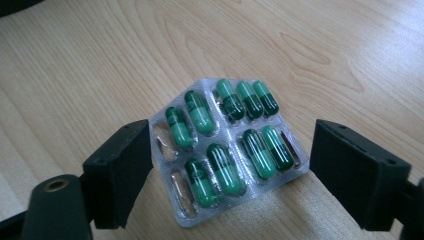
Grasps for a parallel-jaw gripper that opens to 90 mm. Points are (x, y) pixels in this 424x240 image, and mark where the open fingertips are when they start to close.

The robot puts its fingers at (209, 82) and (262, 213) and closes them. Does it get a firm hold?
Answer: Yes

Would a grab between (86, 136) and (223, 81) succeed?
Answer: No

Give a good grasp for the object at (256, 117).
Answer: [[150, 105], [310, 188]]

